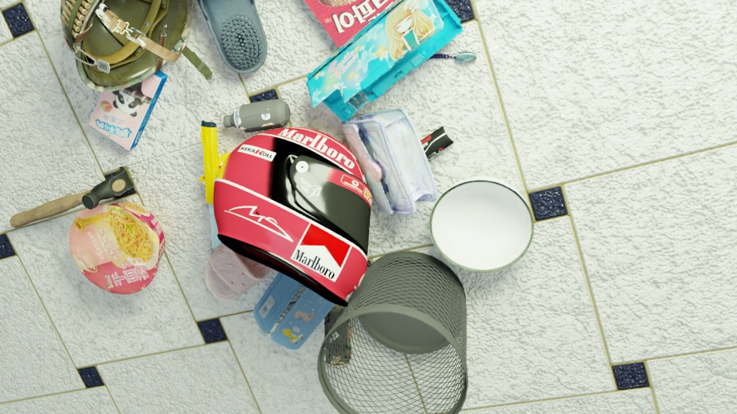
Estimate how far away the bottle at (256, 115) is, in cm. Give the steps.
Endpoints: (223, 122), (290, 111)
Actual size ≈ 11.0 cm
Apparent size = √((290 - 223)² + (122 - 111)²) = 68 px
Focal length ≈ 690 px
Distance from the camera = focal length · actual size / apparent size = 690 · 11.0 / 68 = 111.6 cm
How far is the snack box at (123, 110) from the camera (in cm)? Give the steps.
Endpoints: (160, 70), (124, 149)
Actual size ≈ 14.9 cm
Apparent size = √((160 - 124)² + (149 - 70)²) = 87 px
Distance from the camera = focal length · actual size / apparent size = 690 · 14.9 / 87 = 118.2 cm
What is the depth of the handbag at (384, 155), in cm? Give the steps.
Endpoints: (365, 114), (413, 213)
Actual size ≈ 16.9 cm
Apparent size = √((413 - 365)² + (213 - 114)²) = 110 px
Distance from the camera = focal length · actual size / apparent size = 690 · 16.9 / 110 = 106.0 cm
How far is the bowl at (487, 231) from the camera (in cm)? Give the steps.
Endpoints: (430, 225), (533, 225)
Actual size ≈ 16.0 cm
Apparent size = 533 - 430 = 103 px
Distance from the camera = focal length · actual size / apparent size = 690 · 16.0 / 103 = 107.2 cm
